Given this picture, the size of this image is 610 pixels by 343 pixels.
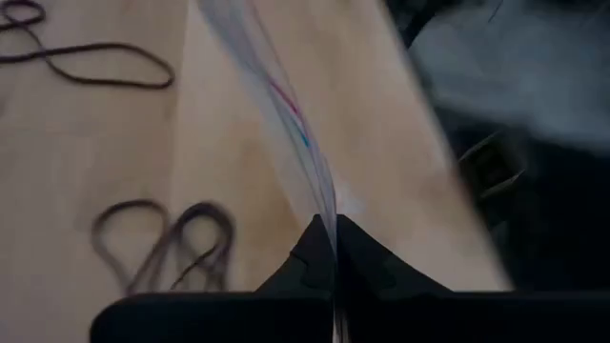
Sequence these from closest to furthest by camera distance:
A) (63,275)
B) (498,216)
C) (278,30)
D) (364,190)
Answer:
1. (63,275)
2. (364,190)
3. (498,216)
4. (278,30)

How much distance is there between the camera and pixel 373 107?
293 millimetres

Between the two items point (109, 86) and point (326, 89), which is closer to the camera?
point (109, 86)

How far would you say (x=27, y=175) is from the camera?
15.7 centimetres

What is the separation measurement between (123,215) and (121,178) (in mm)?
23

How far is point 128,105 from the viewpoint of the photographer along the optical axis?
199mm

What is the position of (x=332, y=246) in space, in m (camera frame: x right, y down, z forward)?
(0.006, 0.019, 0.080)

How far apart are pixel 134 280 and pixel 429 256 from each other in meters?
0.190

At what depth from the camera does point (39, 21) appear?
0.208m

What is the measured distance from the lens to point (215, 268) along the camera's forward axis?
168 mm

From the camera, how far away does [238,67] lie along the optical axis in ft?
0.840

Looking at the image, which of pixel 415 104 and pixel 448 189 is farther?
pixel 415 104

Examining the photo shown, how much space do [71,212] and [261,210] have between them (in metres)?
0.100

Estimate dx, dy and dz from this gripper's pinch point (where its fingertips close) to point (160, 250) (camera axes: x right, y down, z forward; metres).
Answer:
(-0.088, 0.021, 0.053)

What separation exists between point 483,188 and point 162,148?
0.254m

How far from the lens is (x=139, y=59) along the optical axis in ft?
0.728

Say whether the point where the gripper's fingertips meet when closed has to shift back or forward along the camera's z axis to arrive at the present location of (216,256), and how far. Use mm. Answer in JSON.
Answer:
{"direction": "forward", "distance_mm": 62}

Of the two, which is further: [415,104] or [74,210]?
[415,104]

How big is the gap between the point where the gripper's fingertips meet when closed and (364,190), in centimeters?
13.1

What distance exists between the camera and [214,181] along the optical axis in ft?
0.638

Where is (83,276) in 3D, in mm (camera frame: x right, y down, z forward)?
(-106, 48, 144)

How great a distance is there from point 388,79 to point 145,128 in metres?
0.241

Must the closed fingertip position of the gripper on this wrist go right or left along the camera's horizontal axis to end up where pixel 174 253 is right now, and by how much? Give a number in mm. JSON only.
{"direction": "left", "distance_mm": 81}

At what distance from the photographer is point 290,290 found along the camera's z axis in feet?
0.191

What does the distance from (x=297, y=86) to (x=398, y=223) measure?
142 mm

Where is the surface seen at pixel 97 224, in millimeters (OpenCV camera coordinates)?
(-108, 26, 158)

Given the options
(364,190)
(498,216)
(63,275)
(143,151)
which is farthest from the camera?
(498,216)
